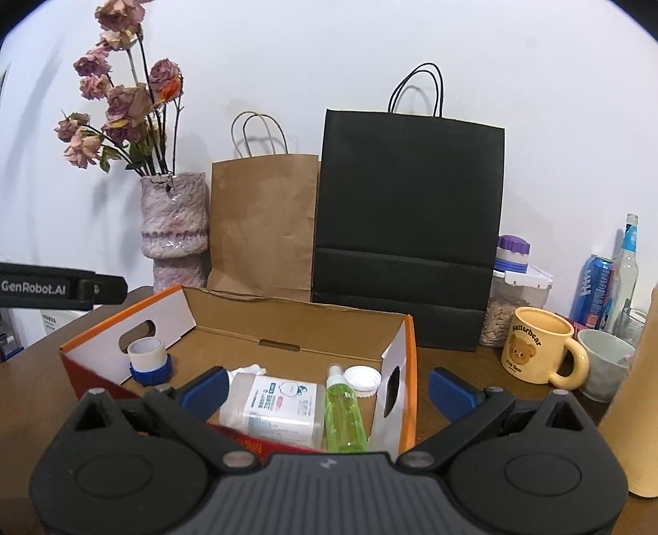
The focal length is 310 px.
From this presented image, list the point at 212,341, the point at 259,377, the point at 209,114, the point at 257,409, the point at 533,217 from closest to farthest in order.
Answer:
the point at 257,409 < the point at 259,377 < the point at 212,341 < the point at 533,217 < the point at 209,114

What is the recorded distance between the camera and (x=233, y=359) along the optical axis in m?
0.376

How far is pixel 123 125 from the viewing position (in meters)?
0.326

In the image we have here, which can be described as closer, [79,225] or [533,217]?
[533,217]

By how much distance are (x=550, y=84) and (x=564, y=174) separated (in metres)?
0.182

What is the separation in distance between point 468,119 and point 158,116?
0.510 metres

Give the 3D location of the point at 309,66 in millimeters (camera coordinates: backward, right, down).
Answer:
(-437, -38, -417)

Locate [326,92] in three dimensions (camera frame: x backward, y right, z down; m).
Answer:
(-0.450, -0.006, -0.360)

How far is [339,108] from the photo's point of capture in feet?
1.498

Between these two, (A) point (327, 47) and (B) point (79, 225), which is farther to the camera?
(B) point (79, 225)

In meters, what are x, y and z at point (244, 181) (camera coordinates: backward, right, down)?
(-0.478, -0.146, -0.197)

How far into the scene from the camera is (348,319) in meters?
0.379

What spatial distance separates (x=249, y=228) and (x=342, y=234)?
168 mm

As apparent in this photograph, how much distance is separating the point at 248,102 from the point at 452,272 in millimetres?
473

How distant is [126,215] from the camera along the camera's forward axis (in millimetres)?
613

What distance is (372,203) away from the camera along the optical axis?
0.396 m

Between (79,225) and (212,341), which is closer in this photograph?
(212,341)

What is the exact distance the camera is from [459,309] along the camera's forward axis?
410mm

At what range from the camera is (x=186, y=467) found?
1.93 inches

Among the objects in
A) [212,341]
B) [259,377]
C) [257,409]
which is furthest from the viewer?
[212,341]

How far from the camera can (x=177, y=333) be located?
0.399 meters

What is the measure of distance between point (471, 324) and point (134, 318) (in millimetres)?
460

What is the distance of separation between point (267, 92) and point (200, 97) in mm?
155
